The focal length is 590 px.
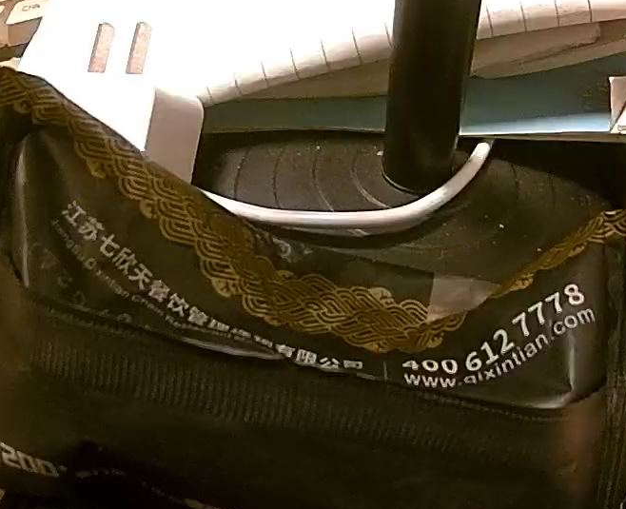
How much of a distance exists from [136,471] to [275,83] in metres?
0.10

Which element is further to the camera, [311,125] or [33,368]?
[311,125]

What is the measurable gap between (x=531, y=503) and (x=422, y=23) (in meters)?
0.09

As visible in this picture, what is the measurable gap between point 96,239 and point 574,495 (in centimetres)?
8.2

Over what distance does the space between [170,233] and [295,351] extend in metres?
0.02

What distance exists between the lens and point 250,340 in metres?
0.08

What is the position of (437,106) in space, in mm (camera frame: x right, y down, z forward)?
(25, -31, 118)

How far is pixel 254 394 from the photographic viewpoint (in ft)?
0.25

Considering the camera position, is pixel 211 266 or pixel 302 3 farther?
pixel 302 3

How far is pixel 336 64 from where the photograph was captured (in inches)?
5.33

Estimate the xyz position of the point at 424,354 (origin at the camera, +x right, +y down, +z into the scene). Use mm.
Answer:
(16, 14, 81)

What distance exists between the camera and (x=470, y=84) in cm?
14.0

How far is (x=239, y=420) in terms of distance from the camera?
0.08 metres

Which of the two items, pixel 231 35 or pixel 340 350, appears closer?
pixel 340 350

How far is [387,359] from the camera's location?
8.0 cm

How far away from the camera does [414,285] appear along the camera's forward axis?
11.8cm

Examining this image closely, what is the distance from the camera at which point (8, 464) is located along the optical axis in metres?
0.08
